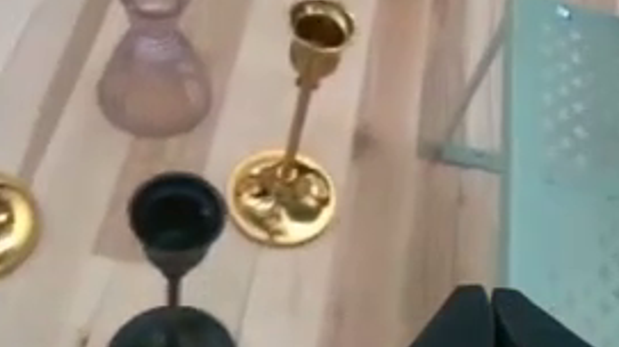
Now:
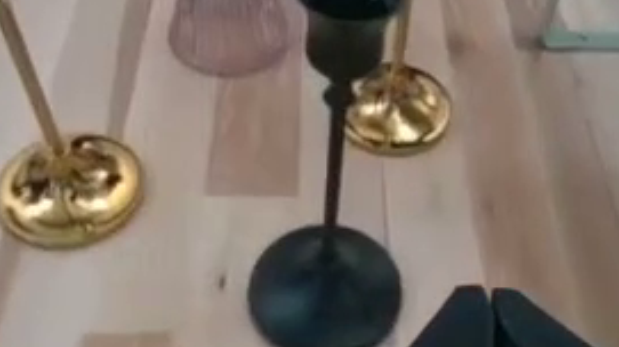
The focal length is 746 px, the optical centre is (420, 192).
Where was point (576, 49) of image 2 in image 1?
[469, 166]
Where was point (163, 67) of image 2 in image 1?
[85, 117]
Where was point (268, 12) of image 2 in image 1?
[190, 87]
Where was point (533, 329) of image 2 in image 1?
on the gripper
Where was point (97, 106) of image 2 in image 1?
[15, 145]
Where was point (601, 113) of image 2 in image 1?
[471, 235]
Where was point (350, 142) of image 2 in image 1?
[235, 224]
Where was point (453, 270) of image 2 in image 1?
out of view
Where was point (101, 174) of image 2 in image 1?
out of view
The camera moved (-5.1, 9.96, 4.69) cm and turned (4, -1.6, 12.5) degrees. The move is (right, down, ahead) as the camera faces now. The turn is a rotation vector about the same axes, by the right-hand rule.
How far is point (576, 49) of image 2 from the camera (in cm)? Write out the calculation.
In image 1: (469, 166)
Lens distortion: small
With the camera's turn undone = (469, 166) rotated by (-4, 1.6, -12.5) degrees = (489, 205)
Parallax in y = 205 − 49 = 156 px
Pixels from centre = 205 − 192 = 13 px
Depth = (focal length × move down − pixels from centre × move ahead) / parallax = (746 × 9.96 − 13 × 4.69) / 156 = (7430.16 − 60.97) / 156 = 7369.19 / 156 = 47.2 cm
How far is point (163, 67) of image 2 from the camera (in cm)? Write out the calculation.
In image 1: (85, 117)
Lens distortion: small
With the camera's turn undone = (85, 117) rotated by (-4, 1.6, -12.5) degrees = (107, 240)
Parallax in y = 240 − 67 = 173 px
Pixels from centre = 240 − 192 = 48 px
Depth = (focal length × move down − pixels from centre × move ahead) / parallax = (746 × 9.96 − 48 × 4.69) / 173 = (7430.16 − 225.12) / 173 = 7205.04 / 173 = 41.6 cm
